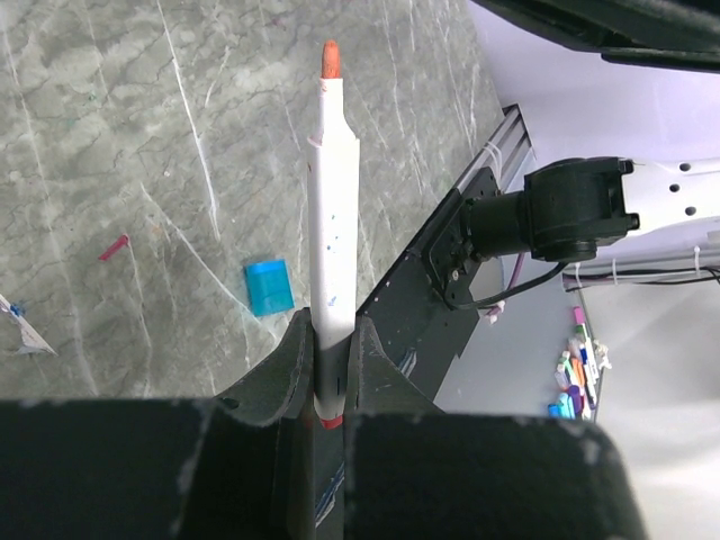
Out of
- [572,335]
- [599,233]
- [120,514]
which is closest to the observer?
[120,514]

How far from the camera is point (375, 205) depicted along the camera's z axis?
36.1 cm

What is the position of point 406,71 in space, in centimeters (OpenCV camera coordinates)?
(4.7, -19.6, 42.6)

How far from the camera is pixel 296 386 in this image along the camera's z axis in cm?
8.6

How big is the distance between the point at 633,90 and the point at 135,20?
607 millimetres

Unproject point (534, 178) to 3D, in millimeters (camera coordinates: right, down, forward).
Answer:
(161, -86, 400)

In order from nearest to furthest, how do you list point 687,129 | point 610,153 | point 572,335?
point 687,129 → point 610,153 → point 572,335

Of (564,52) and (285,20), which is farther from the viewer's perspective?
(564,52)

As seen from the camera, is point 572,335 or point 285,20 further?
point 572,335

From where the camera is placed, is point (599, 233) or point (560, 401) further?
point (560, 401)

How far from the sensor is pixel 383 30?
40.0cm

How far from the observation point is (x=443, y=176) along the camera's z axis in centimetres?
45.9

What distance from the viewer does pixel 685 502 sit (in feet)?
3.493

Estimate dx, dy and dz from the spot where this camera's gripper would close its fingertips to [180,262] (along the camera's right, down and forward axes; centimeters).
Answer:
(-8.6, -2.3, 7.9)

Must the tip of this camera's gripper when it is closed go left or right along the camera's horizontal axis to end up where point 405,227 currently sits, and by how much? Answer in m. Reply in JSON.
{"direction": "right", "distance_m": 0.048}

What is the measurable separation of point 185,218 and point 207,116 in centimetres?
6.3

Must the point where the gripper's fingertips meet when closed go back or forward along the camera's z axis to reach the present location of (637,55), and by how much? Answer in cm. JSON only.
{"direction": "back", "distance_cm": 4.0}

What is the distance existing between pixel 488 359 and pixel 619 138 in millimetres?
391

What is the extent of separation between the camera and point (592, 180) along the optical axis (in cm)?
36.7

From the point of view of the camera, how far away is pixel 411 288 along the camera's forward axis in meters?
0.384

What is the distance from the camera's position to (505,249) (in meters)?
0.437

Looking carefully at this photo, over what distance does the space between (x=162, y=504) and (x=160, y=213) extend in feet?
0.707

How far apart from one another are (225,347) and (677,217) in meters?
0.355

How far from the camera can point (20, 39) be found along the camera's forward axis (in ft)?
0.604

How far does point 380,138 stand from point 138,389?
10.72 inches

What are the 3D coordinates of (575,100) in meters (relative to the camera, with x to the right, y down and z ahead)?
(0.308, -0.244, 0.619)

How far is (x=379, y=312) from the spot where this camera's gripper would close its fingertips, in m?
0.200
